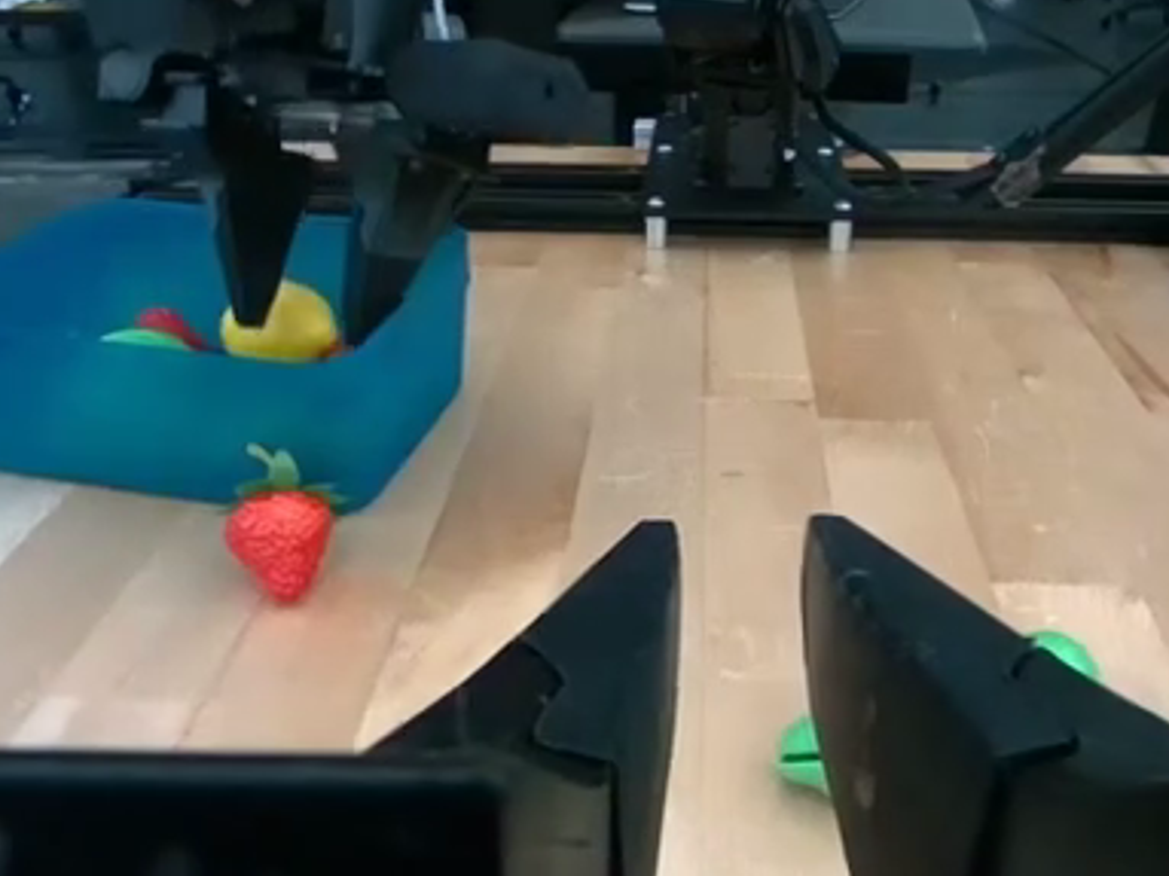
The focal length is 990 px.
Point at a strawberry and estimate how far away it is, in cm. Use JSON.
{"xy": [276, 523], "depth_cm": 30.4}
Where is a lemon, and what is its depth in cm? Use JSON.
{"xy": [297, 337], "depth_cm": 40.3}
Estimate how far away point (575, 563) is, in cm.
32.7
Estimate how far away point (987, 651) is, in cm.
7.3
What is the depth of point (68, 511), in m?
0.35
